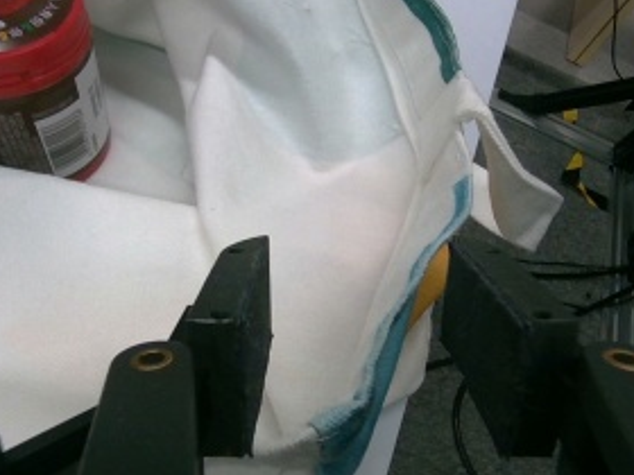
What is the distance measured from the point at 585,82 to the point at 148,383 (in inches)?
63.44

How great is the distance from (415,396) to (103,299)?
79.7 centimetres

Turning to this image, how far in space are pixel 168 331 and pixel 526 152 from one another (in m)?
1.19

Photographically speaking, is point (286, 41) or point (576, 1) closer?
point (286, 41)

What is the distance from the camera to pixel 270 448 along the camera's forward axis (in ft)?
0.49

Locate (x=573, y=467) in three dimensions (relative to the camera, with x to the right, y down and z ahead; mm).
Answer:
(35, 31, 66)

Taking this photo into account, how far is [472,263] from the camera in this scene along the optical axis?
8.8 cm

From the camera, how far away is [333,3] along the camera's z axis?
0.692 ft

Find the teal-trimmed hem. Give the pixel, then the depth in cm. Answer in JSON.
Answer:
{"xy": [372, 415], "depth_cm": 12.1}

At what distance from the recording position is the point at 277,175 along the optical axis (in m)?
0.19

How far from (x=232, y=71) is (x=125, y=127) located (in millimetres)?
62

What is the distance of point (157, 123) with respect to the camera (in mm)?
237

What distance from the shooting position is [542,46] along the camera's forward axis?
1438 mm

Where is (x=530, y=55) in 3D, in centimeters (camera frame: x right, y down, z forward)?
(61.0, -52.0, 140.1)

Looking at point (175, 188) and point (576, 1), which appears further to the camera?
point (576, 1)

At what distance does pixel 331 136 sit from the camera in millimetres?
199

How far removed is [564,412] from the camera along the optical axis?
6.9 centimetres

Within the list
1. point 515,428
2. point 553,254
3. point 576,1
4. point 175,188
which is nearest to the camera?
point 515,428
